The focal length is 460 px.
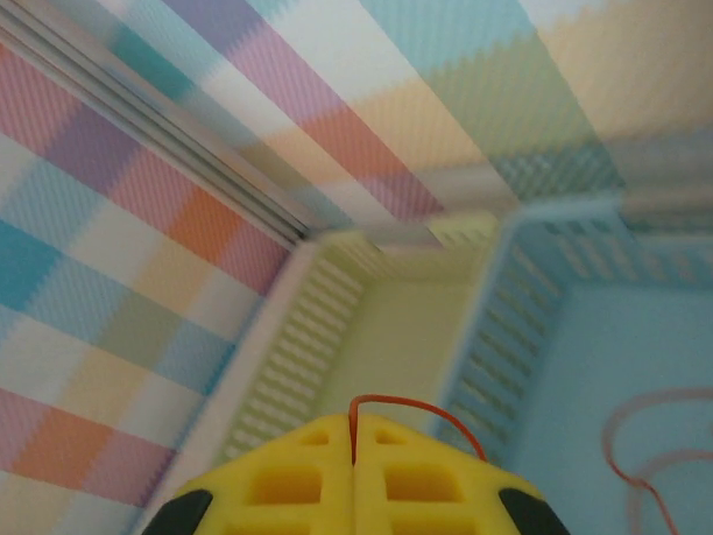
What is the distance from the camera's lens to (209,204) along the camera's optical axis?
67.2 centimetres

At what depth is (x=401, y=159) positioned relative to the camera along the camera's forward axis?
416 mm

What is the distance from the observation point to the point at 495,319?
0.922 feet

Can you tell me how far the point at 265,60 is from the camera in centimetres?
37.9

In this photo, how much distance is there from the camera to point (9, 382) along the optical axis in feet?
1.775

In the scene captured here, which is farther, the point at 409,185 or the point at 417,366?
the point at 409,185

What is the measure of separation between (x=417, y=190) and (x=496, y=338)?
210mm

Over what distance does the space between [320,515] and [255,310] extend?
2.255ft

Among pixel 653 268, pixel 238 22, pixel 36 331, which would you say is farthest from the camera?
pixel 36 331

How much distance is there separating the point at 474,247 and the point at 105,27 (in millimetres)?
430

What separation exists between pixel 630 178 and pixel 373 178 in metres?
0.243

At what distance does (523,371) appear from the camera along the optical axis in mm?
298

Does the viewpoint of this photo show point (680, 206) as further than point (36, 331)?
No

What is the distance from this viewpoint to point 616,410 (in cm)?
26.7

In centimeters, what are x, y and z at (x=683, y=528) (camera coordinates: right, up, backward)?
(15.6, -12.5, -22.1)

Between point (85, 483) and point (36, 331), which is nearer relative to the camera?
point (36, 331)

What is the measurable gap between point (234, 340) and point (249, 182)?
24.5 centimetres

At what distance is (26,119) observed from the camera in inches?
21.02

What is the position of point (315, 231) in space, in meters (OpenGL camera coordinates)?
(-0.065, 0.056, -0.714)

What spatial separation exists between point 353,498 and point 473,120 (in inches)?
12.06

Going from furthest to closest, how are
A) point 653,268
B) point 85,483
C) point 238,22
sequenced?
1. point 85,483
2. point 238,22
3. point 653,268

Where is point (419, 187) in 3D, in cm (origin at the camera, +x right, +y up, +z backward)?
(6.1, 7.8, -44.6)

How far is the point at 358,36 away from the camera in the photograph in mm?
304
